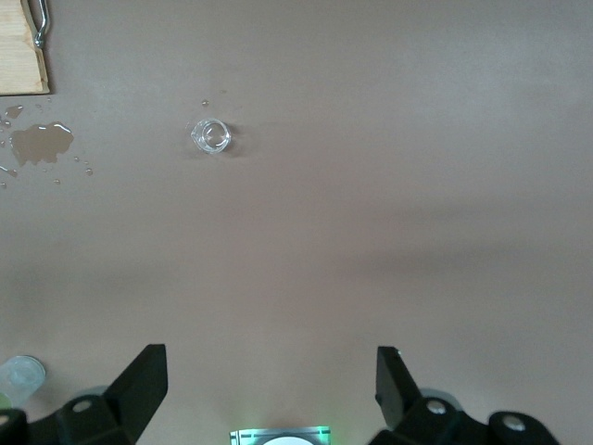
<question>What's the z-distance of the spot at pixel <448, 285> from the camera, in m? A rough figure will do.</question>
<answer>I'd estimate 0.64 metres.</answer>
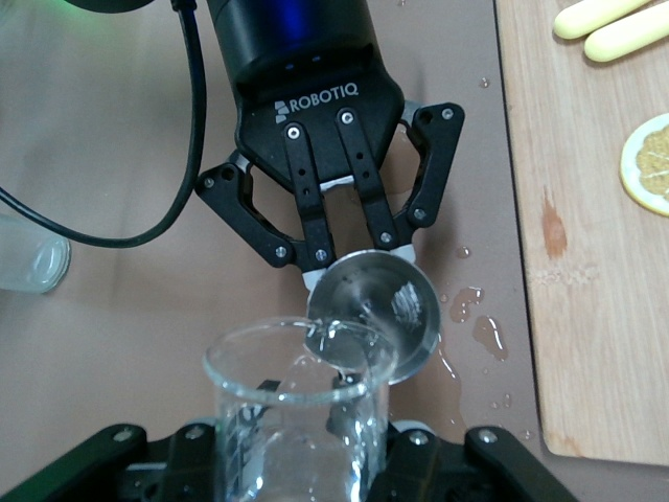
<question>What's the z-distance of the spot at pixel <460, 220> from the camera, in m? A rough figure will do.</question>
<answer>I'd estimate 0.27 metres.</answer>
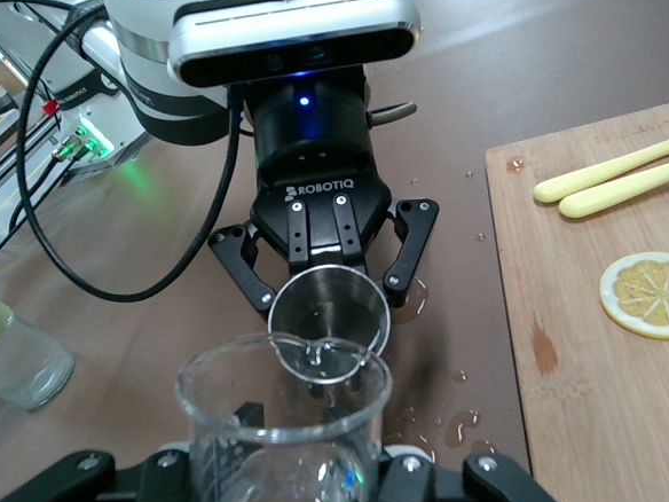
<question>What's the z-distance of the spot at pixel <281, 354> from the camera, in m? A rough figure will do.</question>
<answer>I'd estimate 0.14 metres.</answer>
